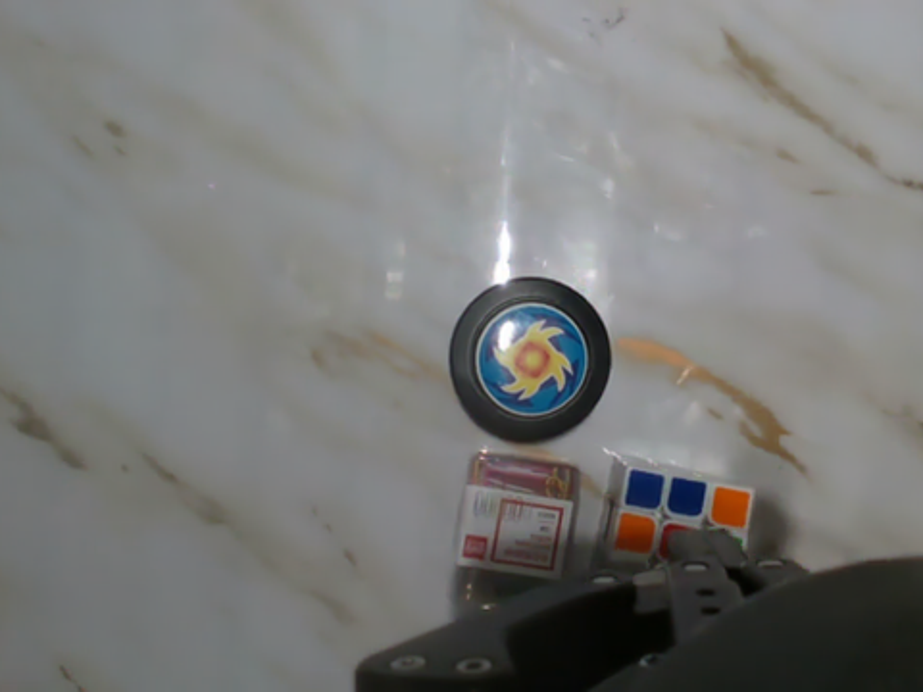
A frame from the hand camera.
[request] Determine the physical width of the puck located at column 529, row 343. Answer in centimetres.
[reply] 7.2 centimetres, roughly.
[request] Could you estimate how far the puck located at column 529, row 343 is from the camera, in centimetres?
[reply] Approximately 38.7 centimetres.
